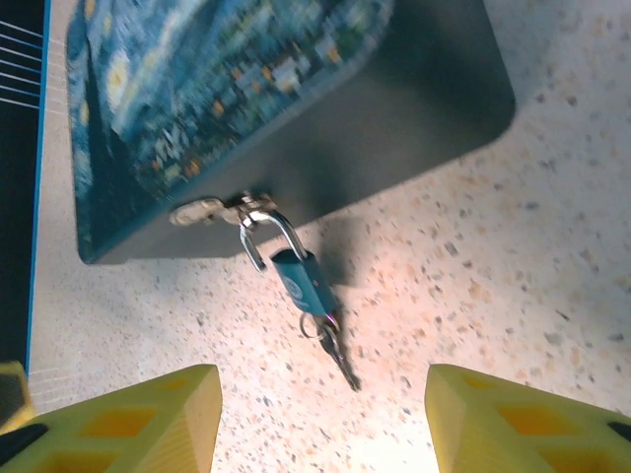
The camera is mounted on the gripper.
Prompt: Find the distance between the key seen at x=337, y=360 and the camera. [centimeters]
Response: 16.1 centimeters

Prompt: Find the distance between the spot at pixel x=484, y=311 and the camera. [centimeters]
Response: 12.4 centimeters

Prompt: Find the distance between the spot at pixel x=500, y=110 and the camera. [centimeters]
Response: 11.2 centimeters

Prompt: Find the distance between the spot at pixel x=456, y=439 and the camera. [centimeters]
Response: 7.4 centimeters

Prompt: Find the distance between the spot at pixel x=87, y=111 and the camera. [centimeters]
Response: 16.9 centimeters

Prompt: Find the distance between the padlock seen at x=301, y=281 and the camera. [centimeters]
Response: 14.8 centimeters

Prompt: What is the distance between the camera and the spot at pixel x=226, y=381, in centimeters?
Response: 22.0 centimeters

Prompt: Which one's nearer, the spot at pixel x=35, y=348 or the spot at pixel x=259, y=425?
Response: the spot at pixel x=259, y=425

